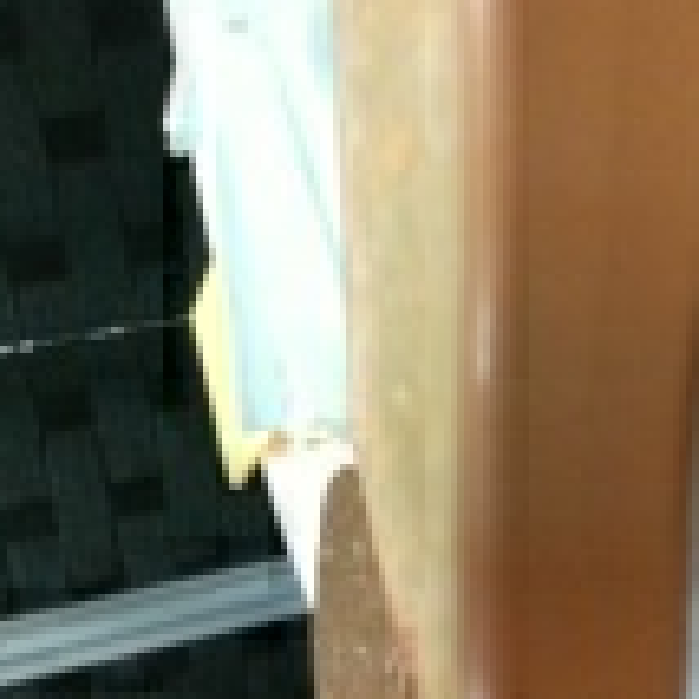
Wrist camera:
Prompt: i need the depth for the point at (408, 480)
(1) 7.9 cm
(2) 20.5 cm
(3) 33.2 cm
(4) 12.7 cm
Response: (1) 7.9 cm

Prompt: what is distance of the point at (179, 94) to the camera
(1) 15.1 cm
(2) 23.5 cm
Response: (2) 23.5 cm

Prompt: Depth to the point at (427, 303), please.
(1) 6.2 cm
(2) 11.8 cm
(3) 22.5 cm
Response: (1) 6.2 cm

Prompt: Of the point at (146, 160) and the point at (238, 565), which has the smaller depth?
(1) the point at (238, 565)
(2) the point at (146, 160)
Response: (2) the point at (146, 160)

